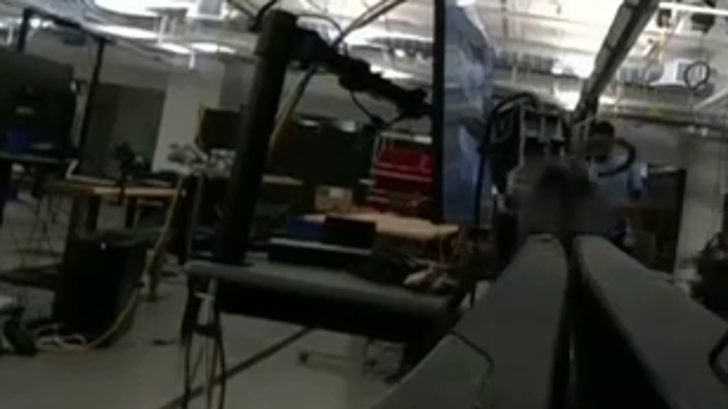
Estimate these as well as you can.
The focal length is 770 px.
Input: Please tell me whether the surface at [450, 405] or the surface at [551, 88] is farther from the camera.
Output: the surface at [551, 88]
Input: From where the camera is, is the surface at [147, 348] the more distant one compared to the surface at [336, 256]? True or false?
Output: true
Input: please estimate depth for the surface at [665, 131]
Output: about 4.9 metres
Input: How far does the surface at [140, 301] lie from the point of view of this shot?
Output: about 5.0 metres
